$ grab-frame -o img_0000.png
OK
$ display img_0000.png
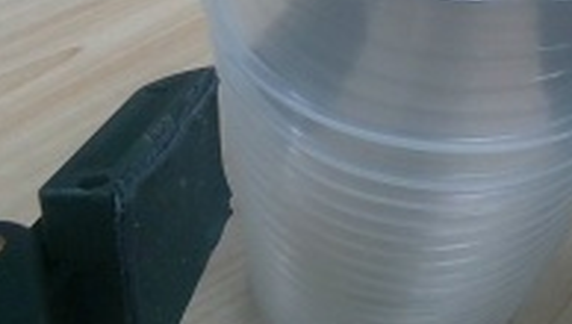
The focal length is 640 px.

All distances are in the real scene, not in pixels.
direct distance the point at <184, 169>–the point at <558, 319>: 120 mm.
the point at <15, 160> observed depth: 200 mm.
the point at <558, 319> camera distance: 163 mm.
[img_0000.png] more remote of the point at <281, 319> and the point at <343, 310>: The point at <281, 319>.
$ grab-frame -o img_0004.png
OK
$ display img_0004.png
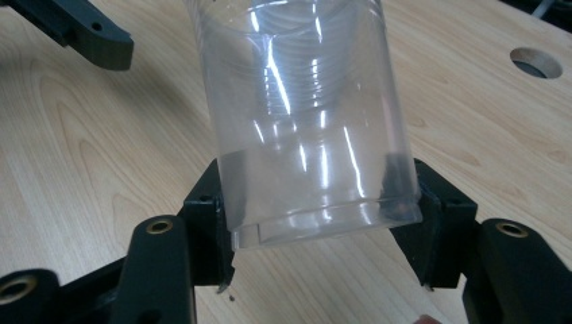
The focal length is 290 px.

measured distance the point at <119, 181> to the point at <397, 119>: 193 mm.
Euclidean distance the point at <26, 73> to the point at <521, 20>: 518 mm.
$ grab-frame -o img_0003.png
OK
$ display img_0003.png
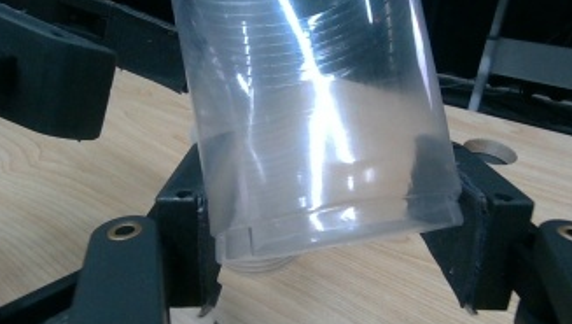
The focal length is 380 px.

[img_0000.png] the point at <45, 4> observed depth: 240 mm.
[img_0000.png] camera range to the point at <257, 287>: 157 mm.
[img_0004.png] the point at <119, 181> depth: 202 mm.
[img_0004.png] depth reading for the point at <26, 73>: 254 mm.
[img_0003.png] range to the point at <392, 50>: 70 mm.
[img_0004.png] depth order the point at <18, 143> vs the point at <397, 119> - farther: The point at <18, 143>.
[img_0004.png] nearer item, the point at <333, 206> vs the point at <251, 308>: The point at <333, 206>.
